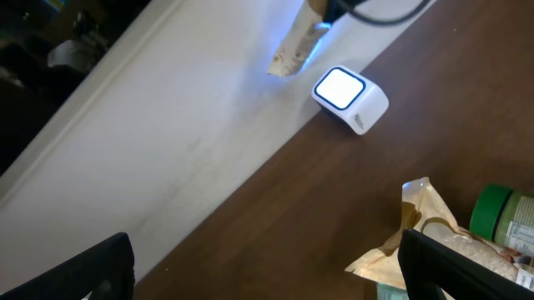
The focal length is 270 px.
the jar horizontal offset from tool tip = 25.4 centimeters right
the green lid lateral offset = 26.0 centimeters right
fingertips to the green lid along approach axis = 18.3 centimeters
